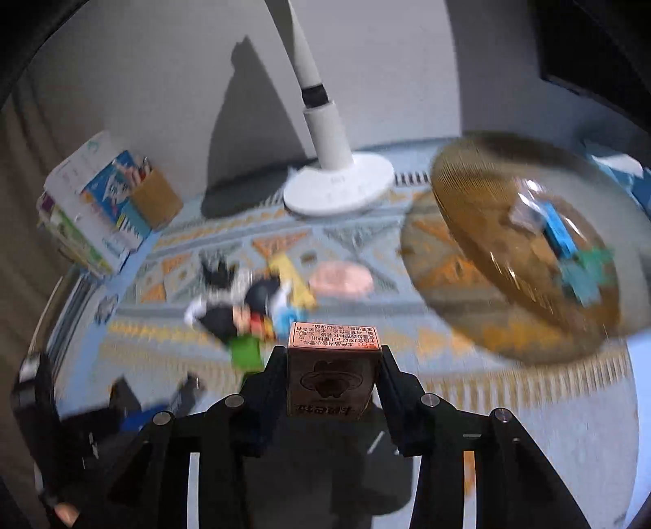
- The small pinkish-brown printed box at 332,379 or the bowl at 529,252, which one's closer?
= small pinkish-brown printed box
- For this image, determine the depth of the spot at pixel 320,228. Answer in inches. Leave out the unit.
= 11.3
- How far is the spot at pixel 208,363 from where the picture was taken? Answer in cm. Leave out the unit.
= 21.7
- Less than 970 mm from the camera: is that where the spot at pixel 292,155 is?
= Yes
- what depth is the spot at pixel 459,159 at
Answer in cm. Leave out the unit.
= 20.8
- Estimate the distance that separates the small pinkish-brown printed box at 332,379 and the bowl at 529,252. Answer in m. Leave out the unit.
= 0.222
